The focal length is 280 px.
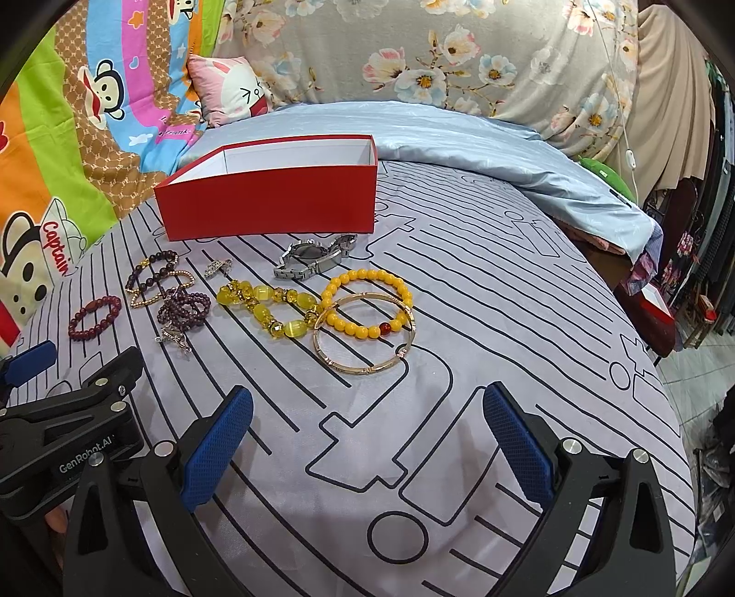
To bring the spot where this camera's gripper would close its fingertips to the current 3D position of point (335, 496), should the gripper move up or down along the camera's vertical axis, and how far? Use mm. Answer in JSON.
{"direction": "down", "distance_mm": 45}

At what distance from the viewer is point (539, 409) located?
0.443 feet

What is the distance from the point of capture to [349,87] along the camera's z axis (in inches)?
37.51

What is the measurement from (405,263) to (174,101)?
0.912 meters

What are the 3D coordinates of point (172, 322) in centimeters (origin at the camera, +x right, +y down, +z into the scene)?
(-13.9, 0.9, 16.8)

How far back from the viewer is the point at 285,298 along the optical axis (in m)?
0.191

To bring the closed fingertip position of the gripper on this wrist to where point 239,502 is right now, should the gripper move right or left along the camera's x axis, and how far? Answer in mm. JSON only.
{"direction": "left", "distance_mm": 59}

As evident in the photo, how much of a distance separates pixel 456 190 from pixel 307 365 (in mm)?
331

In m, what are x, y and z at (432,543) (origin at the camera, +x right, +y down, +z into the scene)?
(0.027, 0.099, 0.088)

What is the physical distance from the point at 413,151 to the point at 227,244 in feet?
1.208

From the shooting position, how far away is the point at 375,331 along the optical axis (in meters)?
0.171

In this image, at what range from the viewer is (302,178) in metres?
0.220

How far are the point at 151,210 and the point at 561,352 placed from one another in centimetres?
52.6

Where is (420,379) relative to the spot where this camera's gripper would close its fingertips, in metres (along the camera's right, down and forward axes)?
(0.027, 0.002, 0.023)

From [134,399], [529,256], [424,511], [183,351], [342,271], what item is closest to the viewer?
[424,511]

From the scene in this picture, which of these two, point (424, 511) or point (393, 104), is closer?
point (424, 511)

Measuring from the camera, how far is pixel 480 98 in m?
0.923

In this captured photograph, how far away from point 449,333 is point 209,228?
24.5 cm

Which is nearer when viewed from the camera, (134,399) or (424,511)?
(424,511)

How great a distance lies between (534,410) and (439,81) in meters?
1.291

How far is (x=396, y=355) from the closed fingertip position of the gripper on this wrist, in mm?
39

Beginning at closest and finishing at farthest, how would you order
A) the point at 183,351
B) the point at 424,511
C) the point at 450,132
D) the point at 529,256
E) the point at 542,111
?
the point at 424,511 < the point at 183,351 < the point at 529,256 < the point at 450,132 < the point at 542,111

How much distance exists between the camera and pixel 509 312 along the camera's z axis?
0.191m

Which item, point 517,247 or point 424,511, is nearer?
point 424,511

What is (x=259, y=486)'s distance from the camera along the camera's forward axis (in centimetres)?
10.3

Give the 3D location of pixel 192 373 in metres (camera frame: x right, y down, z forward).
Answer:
(-0.106, 0.038, 0.145)

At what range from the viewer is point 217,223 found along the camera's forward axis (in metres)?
0.245
